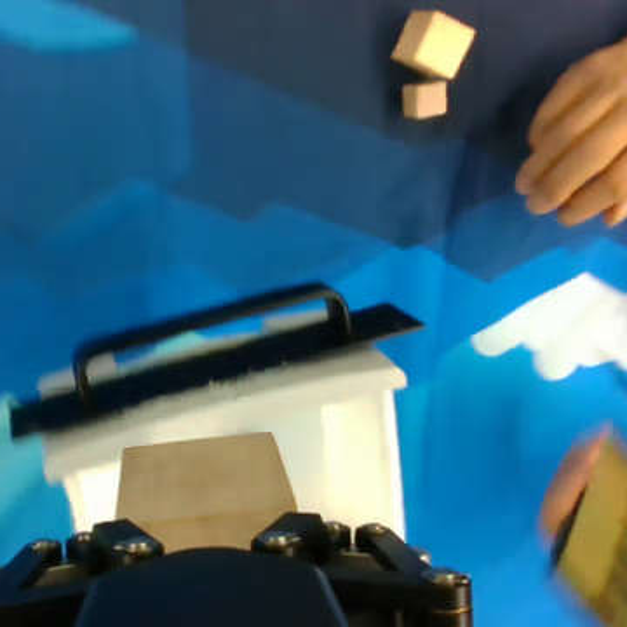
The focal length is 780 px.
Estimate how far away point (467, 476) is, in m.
0.639
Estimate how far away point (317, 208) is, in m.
0.525
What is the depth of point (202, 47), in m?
0.471
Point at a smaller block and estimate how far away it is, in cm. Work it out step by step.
Pixel: (436, 40)
Edge pixels: (404, 30), (464, 57)
Span in pixels = √((464 − 404)² + (57 − 30)²) = 66 px
Physical span ≈ 4.1 cm
Depth = focal length × physical span ÷ span in pixels = 780 × 4.1 ÷ 66 = 48.5 cm
